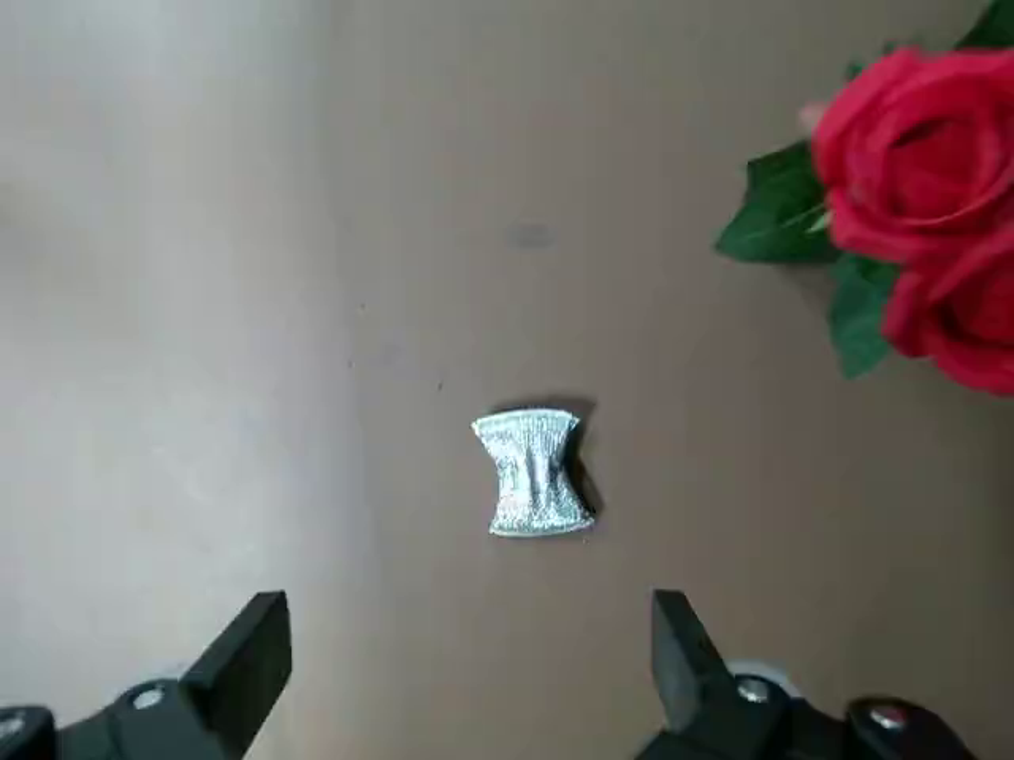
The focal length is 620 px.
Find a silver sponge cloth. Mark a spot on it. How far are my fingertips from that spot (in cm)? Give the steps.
Where the fingertips would meet: pixel (475, 597), depth ≈ 15.6 cm
Silver sponge cloth: pixel (526, 439), depth ≈ 54.1 cm
Ahead = object depth − fingertip depth = 54.1 − 15.6 = 38.5 cm
Right of the fingertips ≈ 2.4 cm
Down from the fingertips ≈ -0.5 cm
Straight-line distance = √(ahead² + right² + down²) = √(38.5² + 2.4² + (-0.5)²) = 38.6 cm
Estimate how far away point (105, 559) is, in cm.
61.5
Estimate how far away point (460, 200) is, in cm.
53.6
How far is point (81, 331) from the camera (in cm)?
58.1
